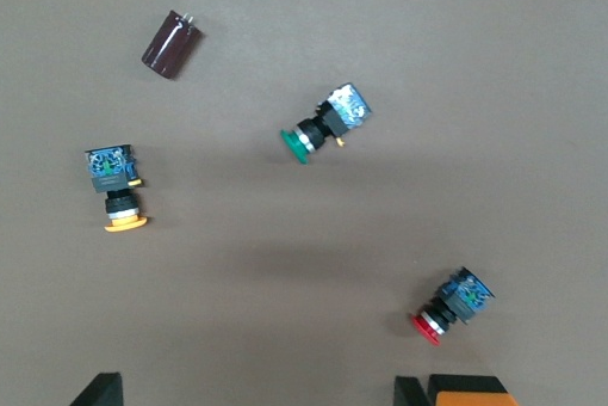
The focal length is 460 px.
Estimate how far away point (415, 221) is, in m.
0.458
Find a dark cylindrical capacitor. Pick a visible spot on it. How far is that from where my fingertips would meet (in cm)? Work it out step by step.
Where the fingertips would meet: at (262, 386), depth: about 16.4 cm
Dark cylindrical capacitor: at (174, 42), depth: about 39.4 cm
Ahead = object depth - fingertip depth = 39.4 - 16.4 = 23.0 cm
Right of the fingertips: about -9.1 cm
Down from the fingertips: about -21.0 cm
Distance = sqrt(ahead^2 + right^2 + down^2) = sqrt(23.0^2 + (-9.1)^2 + (-21.0)^2) = 32.4 cm
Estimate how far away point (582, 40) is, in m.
0.413
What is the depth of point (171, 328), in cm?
49.1
